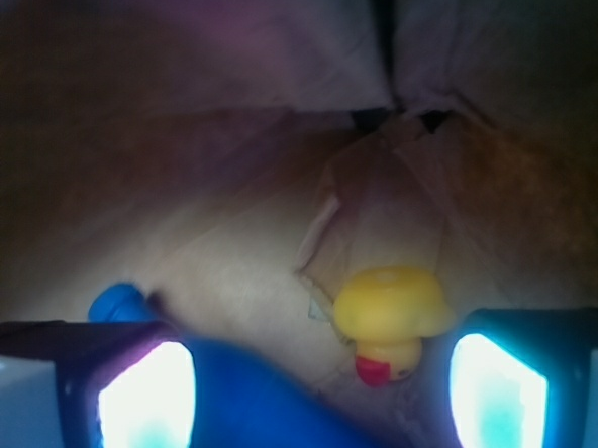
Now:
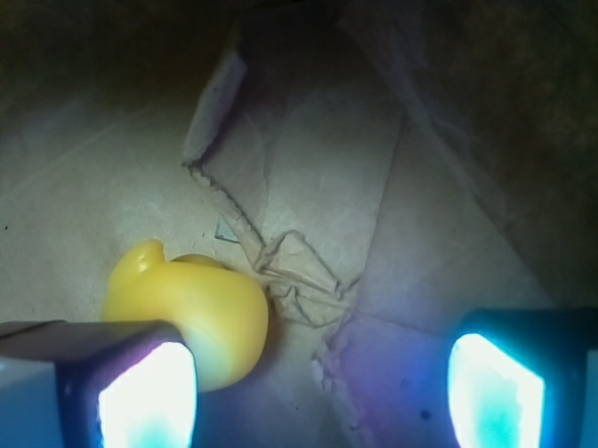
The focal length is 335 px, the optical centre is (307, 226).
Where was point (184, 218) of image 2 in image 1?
[285, 303]
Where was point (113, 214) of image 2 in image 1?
[227, 300]
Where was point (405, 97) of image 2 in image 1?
[446, 209]
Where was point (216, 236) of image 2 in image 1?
[309, 316]
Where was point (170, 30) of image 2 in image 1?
[259, 148]
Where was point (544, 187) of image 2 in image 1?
[547, 278]
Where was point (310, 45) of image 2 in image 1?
[372, 166]
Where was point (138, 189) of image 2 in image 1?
[246, 279]
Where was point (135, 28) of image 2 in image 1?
[232, 147]
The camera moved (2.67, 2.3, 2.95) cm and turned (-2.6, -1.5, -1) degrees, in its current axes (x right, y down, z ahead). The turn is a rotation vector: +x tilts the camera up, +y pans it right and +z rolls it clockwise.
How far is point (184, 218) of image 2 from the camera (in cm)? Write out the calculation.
Match in image 1: (285, 303)
Lens distortion: small
Corrected for the turn = (285, 303) rotated by (2.6, 1.5, 1) degrees = (293, 287)
Shift in x = 293 - 184 = 109 px
Pixels from centre = 293 - 307 = -14 px
Depth = (focal length * move right - pixels from centre * move ahead) / shift = (335 * 2.67 - (-14) * 2.95) / 109 = (894.45 - (-41.3)) / 109 = 935.75 / 109 = 8.6 cm
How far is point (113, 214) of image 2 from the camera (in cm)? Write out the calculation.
Match in image 1: (227, 300)
Lens distortion: small
Corrected for the turn = (227, 300) rotated by (2.6, 1.5, 1) degrees = (236, 283)
Shift in x = 236 - 113 = 123 px
Pixels from centre = 236 - 307 = -71 px
Depth = (focal length * move right - pixels from centre * move ahead) / shift = (335 * 2.67 - (-71) * 2.95) / 123 = (894.45 - (-209.45)) / 123 = 1103.9 / 123 = 9.0 cm
